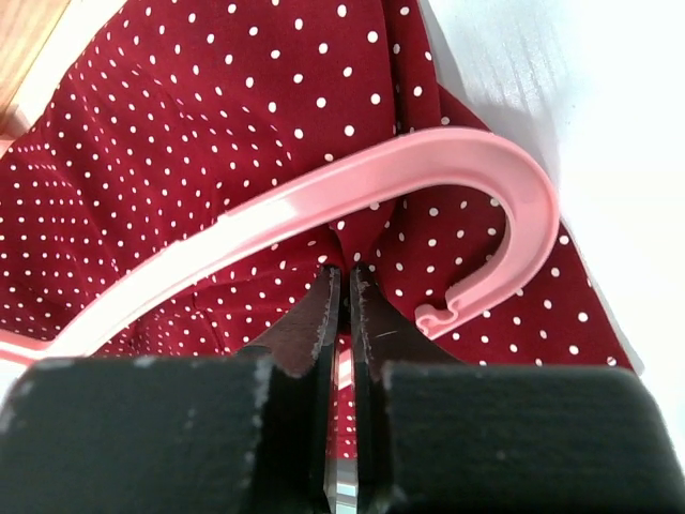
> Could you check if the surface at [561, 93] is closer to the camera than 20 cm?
Yes
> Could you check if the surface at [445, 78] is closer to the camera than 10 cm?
No
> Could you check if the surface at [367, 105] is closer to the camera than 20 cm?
Yes
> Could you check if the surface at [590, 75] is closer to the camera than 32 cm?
Yes
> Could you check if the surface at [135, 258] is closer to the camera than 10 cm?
No
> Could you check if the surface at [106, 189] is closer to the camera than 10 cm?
No
